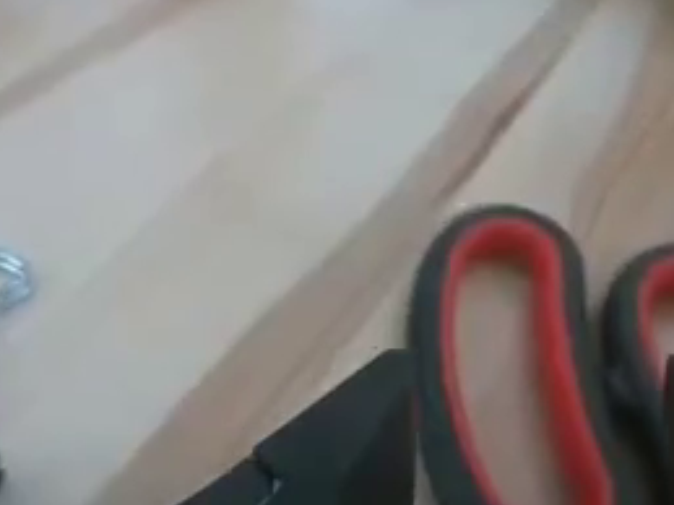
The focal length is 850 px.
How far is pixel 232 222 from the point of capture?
0.538 ft

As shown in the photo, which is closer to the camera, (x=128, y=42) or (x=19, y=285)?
(x=19, y=285)

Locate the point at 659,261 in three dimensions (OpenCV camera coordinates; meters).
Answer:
(0.064, 0.002, 0.161)

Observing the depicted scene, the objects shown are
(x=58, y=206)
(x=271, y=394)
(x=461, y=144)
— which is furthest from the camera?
(x=461, y=144)

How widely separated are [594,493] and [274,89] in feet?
0.357

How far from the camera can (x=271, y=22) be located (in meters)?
0.203

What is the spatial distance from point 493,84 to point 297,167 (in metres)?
0.055

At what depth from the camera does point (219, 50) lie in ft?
0.640

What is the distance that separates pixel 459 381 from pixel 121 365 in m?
0.055

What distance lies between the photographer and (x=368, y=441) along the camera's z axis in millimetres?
79

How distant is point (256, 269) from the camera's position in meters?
0.157

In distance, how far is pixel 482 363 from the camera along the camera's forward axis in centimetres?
14.9

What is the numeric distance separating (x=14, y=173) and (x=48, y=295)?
0.097 ft

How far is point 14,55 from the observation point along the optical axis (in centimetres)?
18.6

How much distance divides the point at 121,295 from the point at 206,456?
1.33 inches

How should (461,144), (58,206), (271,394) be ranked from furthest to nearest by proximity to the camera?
(461,144)
(58,206)
(271,394)

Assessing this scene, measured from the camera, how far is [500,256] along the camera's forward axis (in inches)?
6.46

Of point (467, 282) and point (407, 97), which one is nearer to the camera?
point (467, 282)

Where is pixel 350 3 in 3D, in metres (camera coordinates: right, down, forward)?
(0.004, -0.062, 0.212)

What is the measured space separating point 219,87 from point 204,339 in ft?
0.212

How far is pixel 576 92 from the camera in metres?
0.200

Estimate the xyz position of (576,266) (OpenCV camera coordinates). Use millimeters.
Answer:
(46, 3, 159)

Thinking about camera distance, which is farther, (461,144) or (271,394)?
(461,144)
